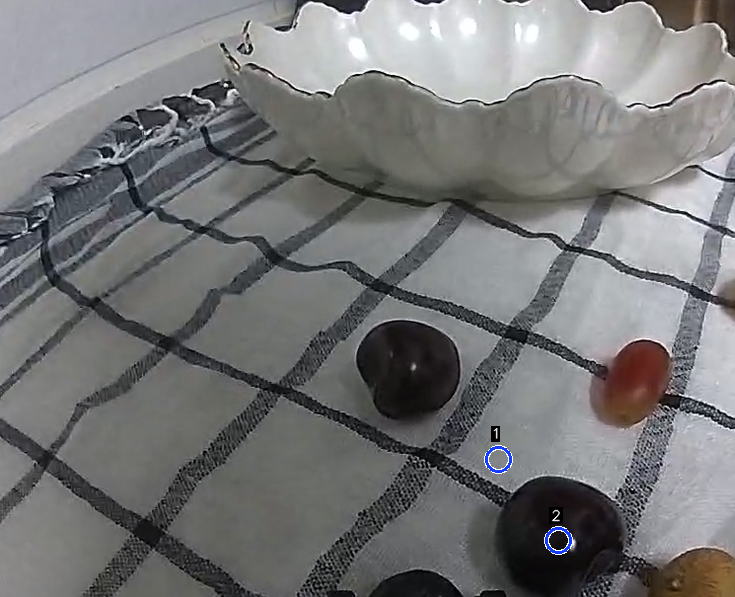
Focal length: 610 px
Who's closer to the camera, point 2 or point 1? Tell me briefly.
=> From the camera's viewpoint, the closer of point 2 and point 1 is point 2.
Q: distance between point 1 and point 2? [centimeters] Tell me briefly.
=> distance from point 1 to point 2 is roughly 4.1 centimetres
